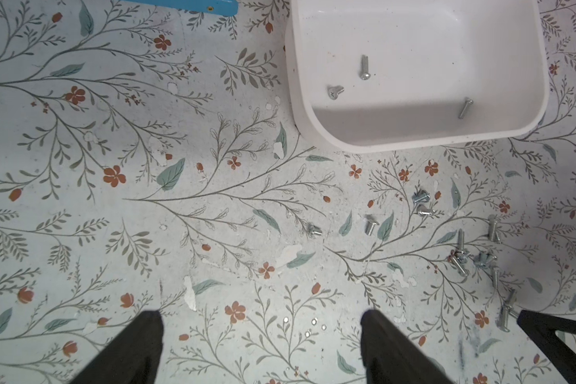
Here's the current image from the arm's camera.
Is the tool tip left of the small silver screw seen at (365,75)? Yes
would 100 mm of forward travel leave the gripper short of the small silver screw seen at (365,75) Yes
In its own camera frame, must the tool tip rise or drop to point straight at the small silver screw seen at (365,75)? Up
